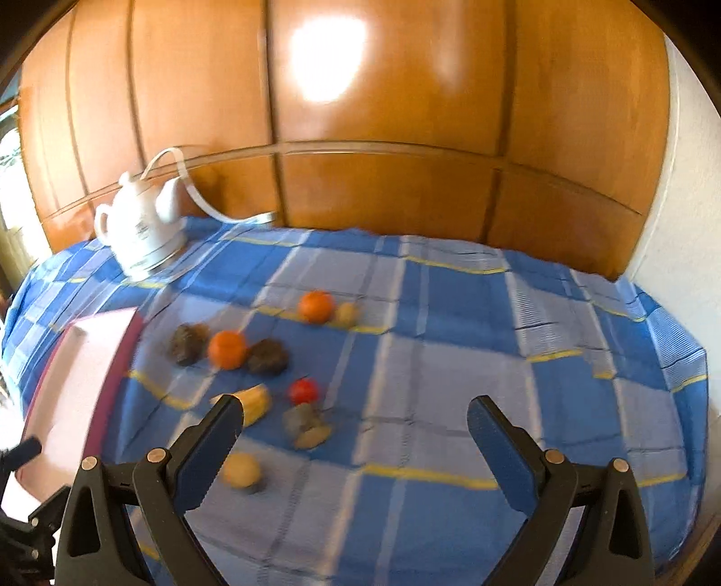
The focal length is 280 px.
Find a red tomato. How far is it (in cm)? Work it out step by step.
Pixel: (304, 391)
Endpoints: (288, 393), (318, 388)
Size in the image = √((318 − 288)² + (393 − 388)²) = 30 px
Real size ≈ 2.8 cm
Distance = focal length × real size ÷ size in the image = 280 × 2.8 ÷ 30 = 26.1 cm
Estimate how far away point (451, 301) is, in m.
0.35
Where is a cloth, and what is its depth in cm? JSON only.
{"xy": [584, 363], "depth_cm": 24.7}
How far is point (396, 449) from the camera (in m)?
0.22
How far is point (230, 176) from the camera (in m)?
0.47
